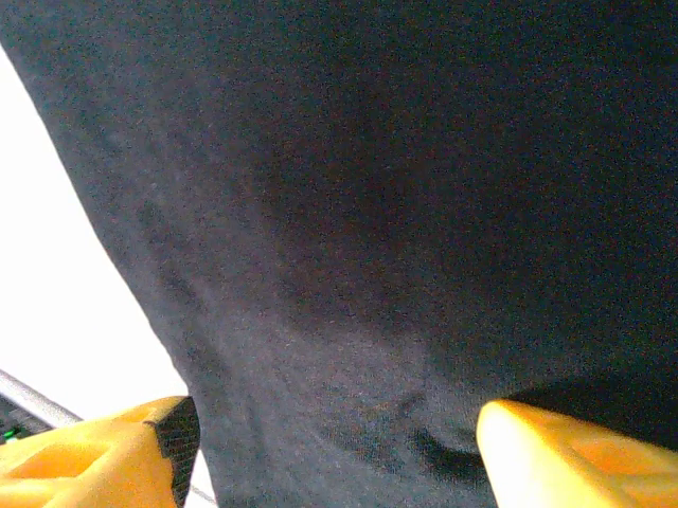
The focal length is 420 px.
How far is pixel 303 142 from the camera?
9.6 cm

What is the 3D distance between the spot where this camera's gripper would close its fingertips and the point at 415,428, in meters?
0.037

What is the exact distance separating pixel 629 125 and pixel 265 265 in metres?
0.090

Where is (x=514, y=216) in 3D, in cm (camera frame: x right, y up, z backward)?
(3.6, 0.9, -8.4)

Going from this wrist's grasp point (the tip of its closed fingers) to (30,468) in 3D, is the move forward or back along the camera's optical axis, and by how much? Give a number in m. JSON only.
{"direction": "back", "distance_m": 0.029}

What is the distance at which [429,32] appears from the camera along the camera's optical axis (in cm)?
7.5

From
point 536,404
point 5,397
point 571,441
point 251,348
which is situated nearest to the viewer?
point 571,441

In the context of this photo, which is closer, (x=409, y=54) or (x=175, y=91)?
(x=409, y=54)

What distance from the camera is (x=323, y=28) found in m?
0.081

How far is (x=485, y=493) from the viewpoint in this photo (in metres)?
0.115

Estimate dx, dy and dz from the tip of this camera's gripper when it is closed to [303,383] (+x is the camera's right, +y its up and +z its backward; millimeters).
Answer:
(-12, -5, -42)

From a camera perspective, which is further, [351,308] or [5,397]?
[5,397]

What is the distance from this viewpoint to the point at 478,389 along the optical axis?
0.341 ft

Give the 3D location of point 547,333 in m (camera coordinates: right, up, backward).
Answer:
(0.046, -0.017, -0.092)

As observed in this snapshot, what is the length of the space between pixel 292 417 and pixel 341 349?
0.043 meters

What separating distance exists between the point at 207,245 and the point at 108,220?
0.041 m

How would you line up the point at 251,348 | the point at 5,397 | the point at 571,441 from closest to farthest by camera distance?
the point at 571,441
the point at 251,348
the point at 5,397

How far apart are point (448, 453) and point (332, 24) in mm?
113

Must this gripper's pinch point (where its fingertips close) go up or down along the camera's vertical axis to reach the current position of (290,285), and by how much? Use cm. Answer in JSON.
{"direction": "up", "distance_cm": 2.8}

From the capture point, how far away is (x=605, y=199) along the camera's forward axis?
76 mm

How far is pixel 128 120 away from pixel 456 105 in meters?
0.092

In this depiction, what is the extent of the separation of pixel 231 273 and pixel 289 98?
5.9cm

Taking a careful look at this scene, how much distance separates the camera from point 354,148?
92mm

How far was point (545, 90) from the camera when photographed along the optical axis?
73 mm

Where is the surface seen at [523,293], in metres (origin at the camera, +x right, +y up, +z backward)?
(0.040, -0.008, -0.091)

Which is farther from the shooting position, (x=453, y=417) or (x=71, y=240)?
(x=71, y=240)

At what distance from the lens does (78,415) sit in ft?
0.836
